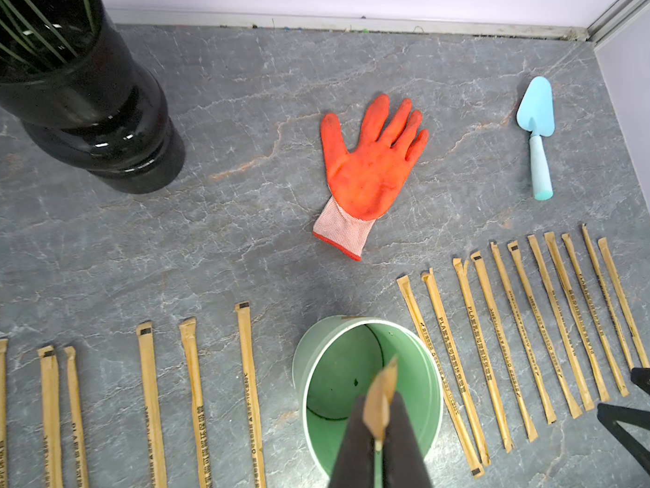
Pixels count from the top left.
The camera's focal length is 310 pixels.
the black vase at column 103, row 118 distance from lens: 25.5 centimeters.
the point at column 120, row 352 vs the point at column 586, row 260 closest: The point at column 120, row 352.
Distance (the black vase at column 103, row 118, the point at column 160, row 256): 15.1 centimeters.
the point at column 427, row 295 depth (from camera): 39.9 centimeters.
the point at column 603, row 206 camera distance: 46.4 centimeters.
